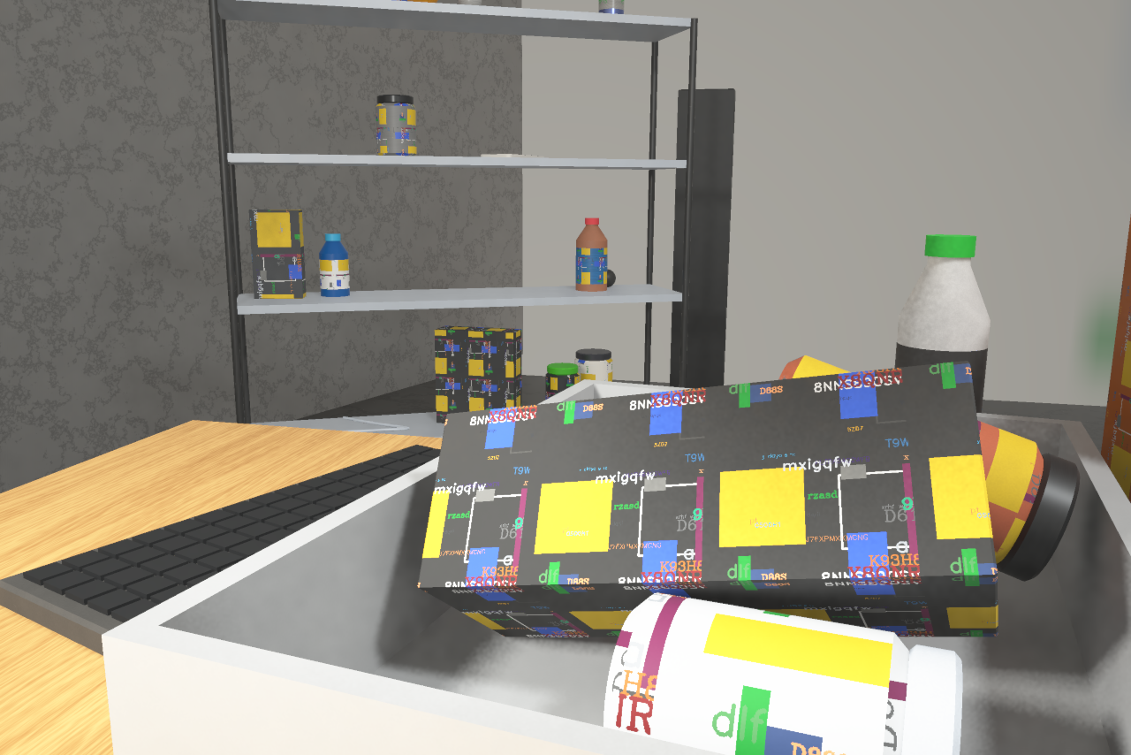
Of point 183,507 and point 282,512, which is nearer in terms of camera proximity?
point 282,512

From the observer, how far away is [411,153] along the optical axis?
1.744 metres

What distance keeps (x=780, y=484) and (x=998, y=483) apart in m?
0.130

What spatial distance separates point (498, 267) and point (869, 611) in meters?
5.290

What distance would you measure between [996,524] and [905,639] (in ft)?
0.226

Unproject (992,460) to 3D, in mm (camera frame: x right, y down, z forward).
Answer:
(183, 35, 397)

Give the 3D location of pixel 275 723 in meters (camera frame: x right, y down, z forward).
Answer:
(-0.078, 0.093, 0.249)

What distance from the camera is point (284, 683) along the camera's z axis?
246 millimetres

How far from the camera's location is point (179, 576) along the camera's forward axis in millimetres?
449

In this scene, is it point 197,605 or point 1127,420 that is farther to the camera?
point 1127,420

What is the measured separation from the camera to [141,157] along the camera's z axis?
3.384 metres

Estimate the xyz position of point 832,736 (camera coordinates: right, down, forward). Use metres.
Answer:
(0.077, 0.103, 0.266)

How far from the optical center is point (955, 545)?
29.0 cm

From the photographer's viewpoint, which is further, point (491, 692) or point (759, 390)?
point (491, 692)

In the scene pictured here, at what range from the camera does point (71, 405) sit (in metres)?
3.240

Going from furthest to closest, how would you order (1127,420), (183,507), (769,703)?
(183,507) → (1127,420) → (769,703)

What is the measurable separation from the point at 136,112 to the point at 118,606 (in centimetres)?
339.3

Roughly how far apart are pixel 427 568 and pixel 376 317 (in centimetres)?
436.4

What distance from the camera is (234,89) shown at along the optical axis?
3717 mm

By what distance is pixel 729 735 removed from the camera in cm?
27.6

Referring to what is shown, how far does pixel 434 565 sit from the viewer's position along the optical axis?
1.181 feet

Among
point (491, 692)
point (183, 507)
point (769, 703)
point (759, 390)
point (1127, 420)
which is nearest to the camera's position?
point (769, 703)

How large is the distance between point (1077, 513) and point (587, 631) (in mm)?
246
